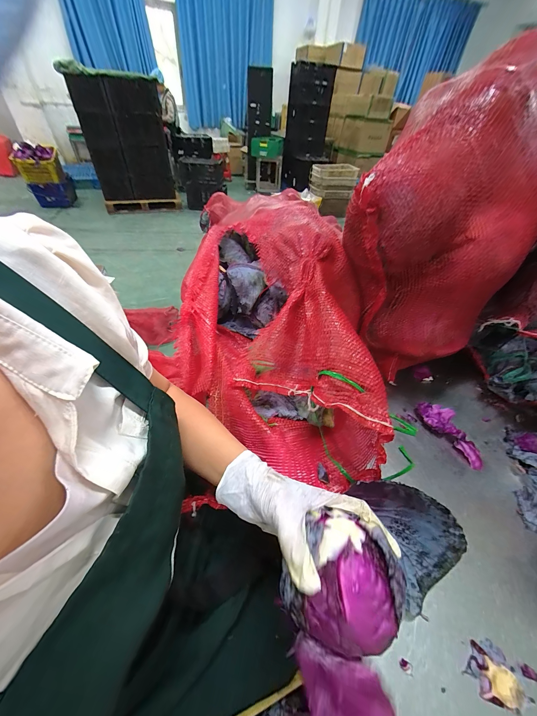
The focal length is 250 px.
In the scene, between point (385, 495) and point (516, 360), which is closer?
point (385, 495)

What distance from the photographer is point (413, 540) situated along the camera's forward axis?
320 mm

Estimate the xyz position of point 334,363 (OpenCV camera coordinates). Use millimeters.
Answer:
(90, 7, 345)

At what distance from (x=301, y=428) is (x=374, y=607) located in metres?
0.241

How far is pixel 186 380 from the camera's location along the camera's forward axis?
44.8 centimetres

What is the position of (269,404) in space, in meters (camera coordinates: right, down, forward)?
(0.002, 0.081, 0.442)

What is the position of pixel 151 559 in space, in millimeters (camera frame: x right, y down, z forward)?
(-100, 173, 218)

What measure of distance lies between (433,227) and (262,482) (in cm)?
36.0

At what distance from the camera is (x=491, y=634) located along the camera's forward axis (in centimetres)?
28.5

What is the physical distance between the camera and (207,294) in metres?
0.498

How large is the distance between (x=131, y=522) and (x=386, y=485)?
0.957ft

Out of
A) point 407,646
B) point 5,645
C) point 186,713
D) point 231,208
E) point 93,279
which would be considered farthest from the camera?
point 231,208

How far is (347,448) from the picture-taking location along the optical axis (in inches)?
16.42

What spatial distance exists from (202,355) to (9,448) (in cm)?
30.4

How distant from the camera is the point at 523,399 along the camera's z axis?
0.469 metres

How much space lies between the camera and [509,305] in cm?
47.5

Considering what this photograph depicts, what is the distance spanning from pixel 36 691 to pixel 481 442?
60.7 cm

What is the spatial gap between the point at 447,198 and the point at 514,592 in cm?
48.4

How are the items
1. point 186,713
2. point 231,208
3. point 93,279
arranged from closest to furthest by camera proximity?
point 93,279 < point 186,713 < point 231,208

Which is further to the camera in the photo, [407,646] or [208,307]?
[208,307]

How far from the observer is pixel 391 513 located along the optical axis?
0.341 meters

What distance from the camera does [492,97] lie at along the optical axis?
288mm

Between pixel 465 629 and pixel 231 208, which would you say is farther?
pixel 231 208
